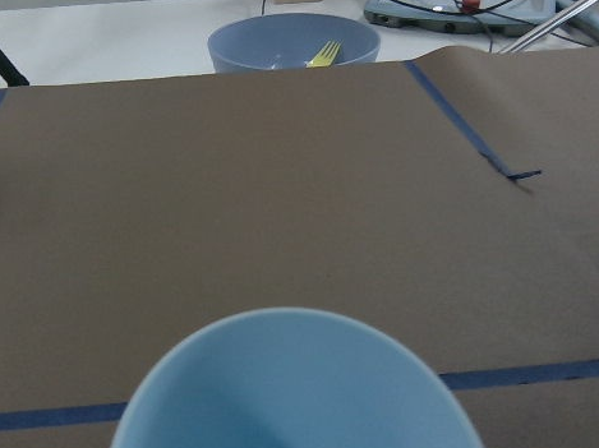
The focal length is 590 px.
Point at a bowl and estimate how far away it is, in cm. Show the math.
Pixel: (270, 41)
Opposite edges: (208, 46), (376, 34)
Size in pixels = √((376 - 208)² + (46 - 34)²) = 168 px
True size ≈ 19.4 cm
Distance = focal length · true size / size in pixels = 590 · 19.4 / 168 = 68.1 cm
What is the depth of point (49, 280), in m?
0.34
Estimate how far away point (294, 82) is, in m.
0.55
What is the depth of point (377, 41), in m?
0.66
